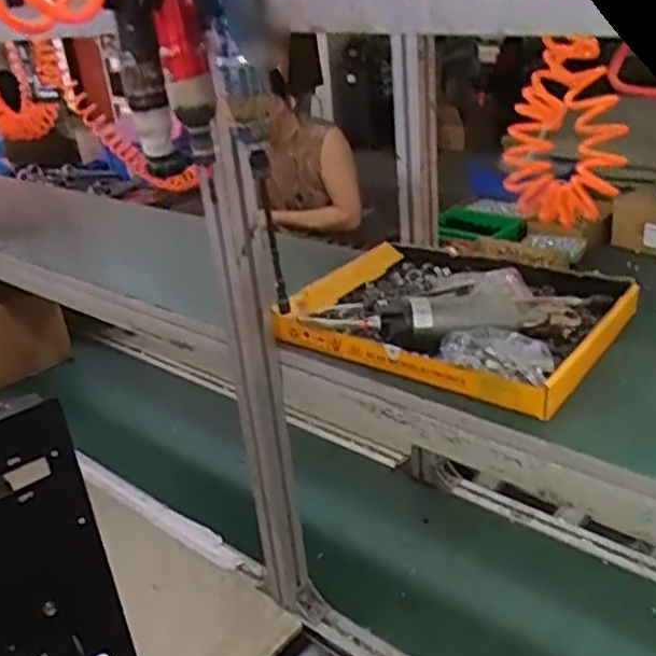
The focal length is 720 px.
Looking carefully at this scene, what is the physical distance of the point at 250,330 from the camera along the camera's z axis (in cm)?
81.7

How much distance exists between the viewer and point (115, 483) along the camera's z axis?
127.7 centimetres

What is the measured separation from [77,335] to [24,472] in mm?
1283

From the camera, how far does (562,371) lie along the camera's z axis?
68.5 centimetres

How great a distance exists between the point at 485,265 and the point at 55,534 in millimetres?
621

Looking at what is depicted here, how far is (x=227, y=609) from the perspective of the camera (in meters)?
1.02

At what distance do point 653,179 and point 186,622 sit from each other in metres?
1.70

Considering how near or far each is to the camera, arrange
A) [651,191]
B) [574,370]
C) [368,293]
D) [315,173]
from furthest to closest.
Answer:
[315,173] → [651,191] → [368,293] → [574,370]

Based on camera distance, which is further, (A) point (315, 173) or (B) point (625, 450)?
(A) point (315, 173)

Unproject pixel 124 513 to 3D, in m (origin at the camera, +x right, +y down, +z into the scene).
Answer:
(-0.345, 0.314, 1.213)

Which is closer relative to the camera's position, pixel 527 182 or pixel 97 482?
pixel 527 182

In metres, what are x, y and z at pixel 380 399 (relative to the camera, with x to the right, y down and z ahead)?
(0.057, 0.077, 0.777)

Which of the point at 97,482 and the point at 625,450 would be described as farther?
the point at 97,482

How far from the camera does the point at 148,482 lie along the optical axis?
138.0 centimetres

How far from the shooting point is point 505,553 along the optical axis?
3.421 feet

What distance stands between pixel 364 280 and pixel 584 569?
503 millimetres

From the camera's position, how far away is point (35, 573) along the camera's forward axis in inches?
25.94

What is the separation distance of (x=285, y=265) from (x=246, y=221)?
689mm

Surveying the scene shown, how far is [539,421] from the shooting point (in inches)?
26.38

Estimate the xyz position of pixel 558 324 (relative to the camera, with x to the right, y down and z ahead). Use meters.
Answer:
(0.251, -0.003, 0.784)

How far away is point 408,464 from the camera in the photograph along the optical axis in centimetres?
125.4

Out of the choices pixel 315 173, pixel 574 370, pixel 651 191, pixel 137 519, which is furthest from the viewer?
pixel 315 173

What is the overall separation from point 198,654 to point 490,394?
0.56 meters
